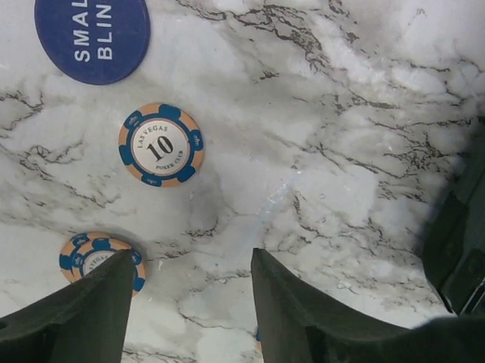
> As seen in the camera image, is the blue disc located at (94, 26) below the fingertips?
no
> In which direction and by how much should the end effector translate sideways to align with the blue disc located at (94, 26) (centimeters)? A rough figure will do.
4 left
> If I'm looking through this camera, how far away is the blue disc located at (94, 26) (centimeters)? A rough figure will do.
15
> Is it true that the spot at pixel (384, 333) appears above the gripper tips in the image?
no
